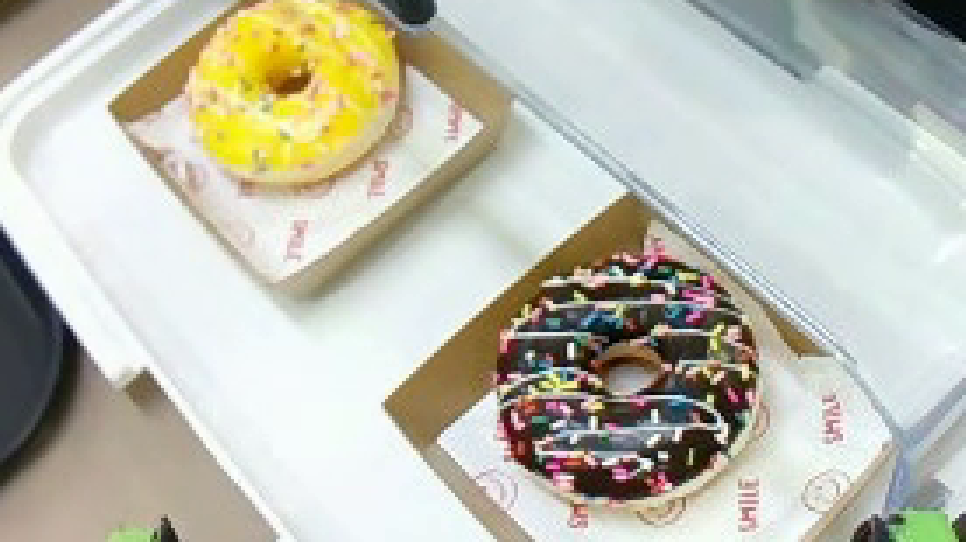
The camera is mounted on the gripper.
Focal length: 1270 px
Prompt: Which direction of camera yaw, right or left, would bring the chocolate donut at (652,316) closer to the middle of the image?
A: right
B: left
Response: A

Prompt: Putting the chocolate donut at (652,316) and the yellow donut at (295,85) in a lunchbox without changing their sideways order in the image, on which side does the chocolate donut at (652,316) end up: left or right?
A: left
B: right
Response: B

